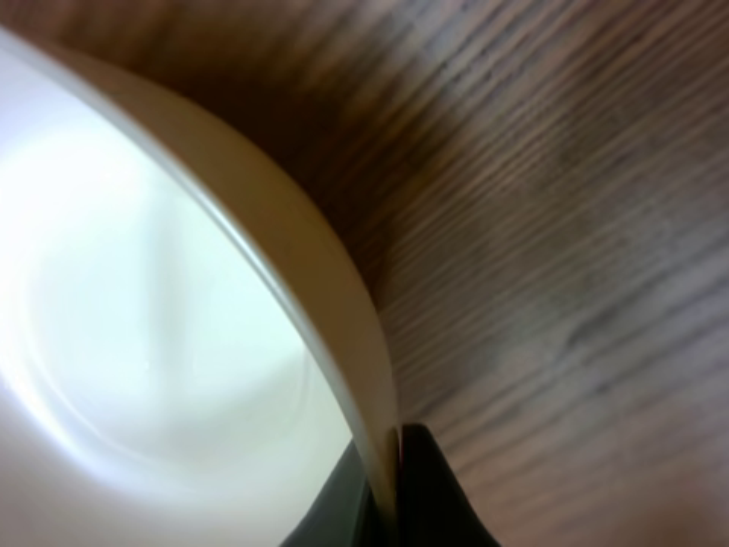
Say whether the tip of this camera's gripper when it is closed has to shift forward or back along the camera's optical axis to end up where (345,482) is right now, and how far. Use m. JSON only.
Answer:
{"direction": "back", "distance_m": 0.025}

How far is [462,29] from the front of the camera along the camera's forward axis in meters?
0.107

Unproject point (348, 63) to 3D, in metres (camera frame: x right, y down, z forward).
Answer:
(-0.004, -0.050, 0.117)

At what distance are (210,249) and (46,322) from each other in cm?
6.4

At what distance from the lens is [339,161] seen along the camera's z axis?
5.08 inches

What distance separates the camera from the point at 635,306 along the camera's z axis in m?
0.125

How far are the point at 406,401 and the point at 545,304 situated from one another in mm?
57

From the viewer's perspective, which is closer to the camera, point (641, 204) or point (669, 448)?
point (641, 204)

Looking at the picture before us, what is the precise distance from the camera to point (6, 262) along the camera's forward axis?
0.147 m

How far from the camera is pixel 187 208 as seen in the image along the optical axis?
0.424ft

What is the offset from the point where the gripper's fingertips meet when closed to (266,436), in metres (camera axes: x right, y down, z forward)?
(-0.033, 0.014, 0.054)

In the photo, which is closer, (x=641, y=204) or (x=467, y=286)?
(x=641, y=204)

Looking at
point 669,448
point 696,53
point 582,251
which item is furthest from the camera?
point 669,448

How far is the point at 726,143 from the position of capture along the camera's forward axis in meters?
0.102

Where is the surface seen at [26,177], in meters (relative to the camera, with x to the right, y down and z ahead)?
(-0.090, -0.026, 0.134)

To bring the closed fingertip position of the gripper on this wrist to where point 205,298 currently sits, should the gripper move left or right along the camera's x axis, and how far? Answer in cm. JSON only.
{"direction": "left", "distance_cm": 4.8}

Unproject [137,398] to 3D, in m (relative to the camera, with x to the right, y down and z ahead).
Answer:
(-0.071, 0.039, 0.157)

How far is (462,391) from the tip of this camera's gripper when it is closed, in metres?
0.064

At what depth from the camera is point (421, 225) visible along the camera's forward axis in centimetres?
13.1

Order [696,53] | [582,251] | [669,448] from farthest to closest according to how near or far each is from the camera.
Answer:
1. [669,448]
2. [582,251]
3. [696,53]

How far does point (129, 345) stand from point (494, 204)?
0.113m

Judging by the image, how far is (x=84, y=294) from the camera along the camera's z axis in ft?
0.483

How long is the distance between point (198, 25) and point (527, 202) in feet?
0.304

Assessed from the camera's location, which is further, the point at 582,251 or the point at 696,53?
the point at 582,251

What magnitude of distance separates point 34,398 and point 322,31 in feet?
0.474

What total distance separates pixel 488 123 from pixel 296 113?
0.158 feet

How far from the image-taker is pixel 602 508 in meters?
0.160
